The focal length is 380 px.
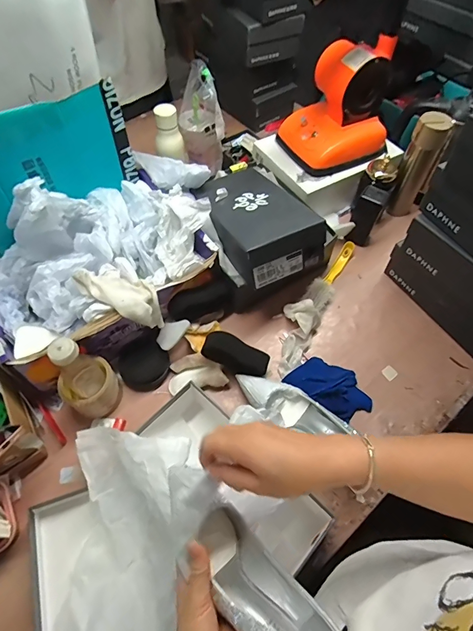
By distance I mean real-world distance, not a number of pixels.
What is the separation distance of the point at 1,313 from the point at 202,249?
0.37m

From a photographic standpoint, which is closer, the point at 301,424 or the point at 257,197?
the point at 301,424

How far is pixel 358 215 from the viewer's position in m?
0.85

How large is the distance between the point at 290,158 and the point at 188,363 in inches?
21.03

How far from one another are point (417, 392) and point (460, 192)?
357 mm

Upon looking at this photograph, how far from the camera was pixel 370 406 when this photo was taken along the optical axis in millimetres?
697

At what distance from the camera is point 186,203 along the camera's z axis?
2.319ft

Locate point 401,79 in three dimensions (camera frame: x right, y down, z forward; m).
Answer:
(0.450, -0.644, 1.049)

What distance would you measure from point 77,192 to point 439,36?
1058 millimetres

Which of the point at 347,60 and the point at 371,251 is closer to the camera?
the point at 347,60

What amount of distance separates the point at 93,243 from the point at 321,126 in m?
0.56

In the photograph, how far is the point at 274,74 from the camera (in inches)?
41.18

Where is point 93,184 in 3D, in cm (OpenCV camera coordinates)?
(-28.9, -26.3, 77.5)

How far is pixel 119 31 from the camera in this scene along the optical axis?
0.95 metres

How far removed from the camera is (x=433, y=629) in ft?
0.83

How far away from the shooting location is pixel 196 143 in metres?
0.89

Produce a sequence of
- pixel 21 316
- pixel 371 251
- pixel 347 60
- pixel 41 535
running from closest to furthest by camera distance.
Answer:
pixel 41 535 < pixel 21 316 < pixel 347 60 < pixel 371 251

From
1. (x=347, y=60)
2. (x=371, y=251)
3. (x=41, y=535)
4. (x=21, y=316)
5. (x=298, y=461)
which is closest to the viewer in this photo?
(x=298, y=461)

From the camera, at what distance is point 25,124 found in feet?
2.11

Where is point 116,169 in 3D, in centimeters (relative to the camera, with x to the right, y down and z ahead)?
(-24.2, -29.5, 77.3)

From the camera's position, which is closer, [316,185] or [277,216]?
[277,216]

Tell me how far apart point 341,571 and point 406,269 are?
0.56 m

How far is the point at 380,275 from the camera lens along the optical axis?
0.86 meters
